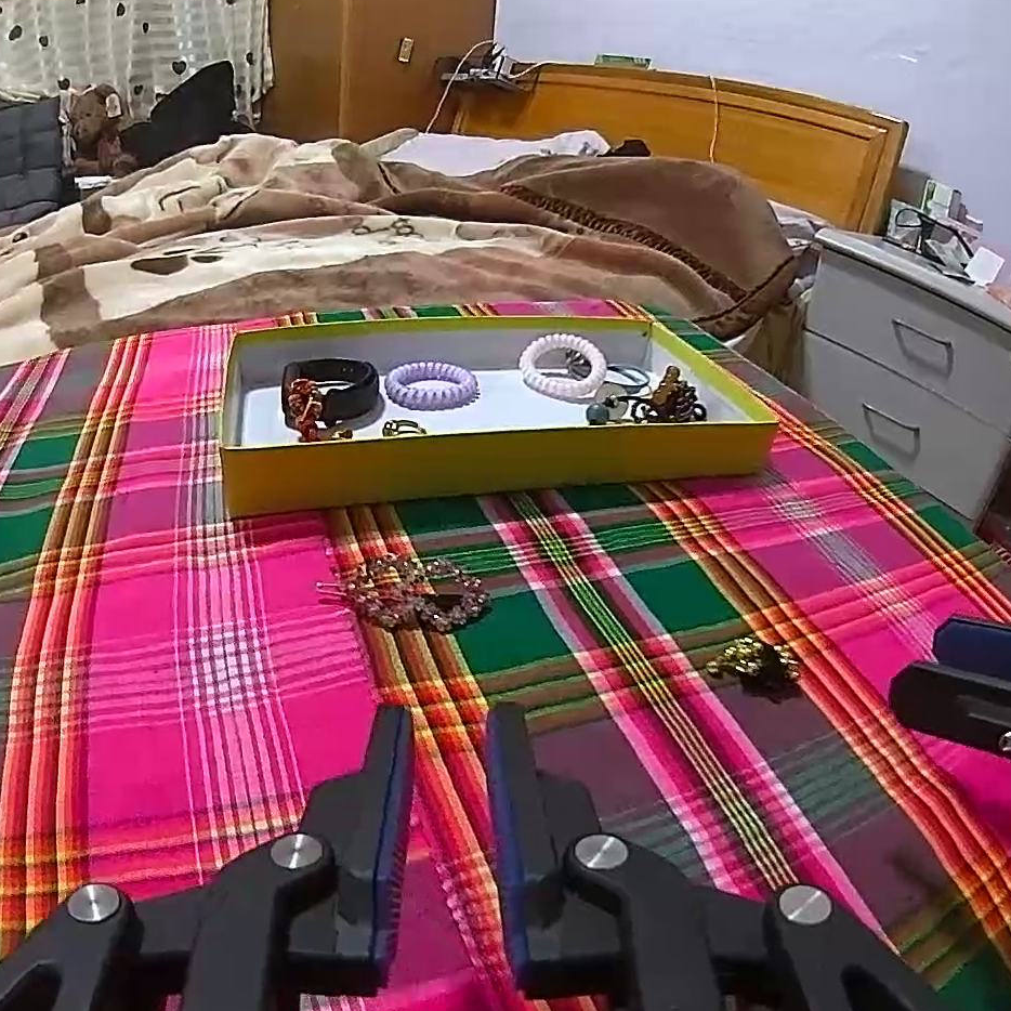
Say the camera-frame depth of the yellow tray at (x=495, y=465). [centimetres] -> 29.6 cm
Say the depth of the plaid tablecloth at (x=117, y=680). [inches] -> 8.0 in
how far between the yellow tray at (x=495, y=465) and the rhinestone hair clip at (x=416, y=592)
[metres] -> 0.079 m
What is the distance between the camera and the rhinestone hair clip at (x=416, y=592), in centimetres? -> 24.7 cm
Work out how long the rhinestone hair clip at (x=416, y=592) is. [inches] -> 2.4 in
